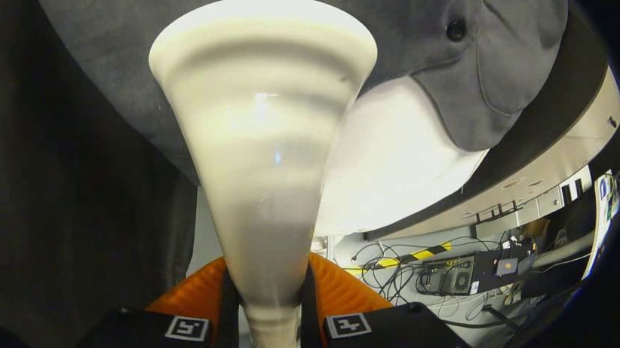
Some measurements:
Prompt: Please give distance of point 425,109 from point 261,306.
1: 0.125 metres
2: 0.210 metres
Response: 2

Prompt: How far off is point 372,107 from point 320,300?
1: 0.161 metres
2: 0.280 metres
Response: 1

Prompt: Which is more close to camera, point 261,306 or point 461,140?
1: point 261,306
2: point 461,140
Response: 1

Prompt: How far into the scene is point 286,303, counting from the camera?
1: 0.074 metres
2: 0.052 metres
3: 0.104 metres
4: 0.147 metres
Response: 3

Prompt: Estimate the real-world distance between point 461,140 and point 286,303.
1: 0.246 metres
2: 0.501 metres
3: 0.059 metres
4: 0.120 metres
Response: 1

Prompt: Give the depth of point 372,107 relative to the camera.
1: 1.249 metres
2: 0.662 metres
3: 0.351 metres
4: 0.186 metres
Response: 4

Prompt: Point 320,300 is how far from the camera?
1: 0.028 metres
2: 0.063 metres
3: 0.094 metres
4: 0.042 metres
Response: 3

Prompt: camera to point 425,109 distance pls
1: 0.195 metres
2: 0.102 metres
Response: 1

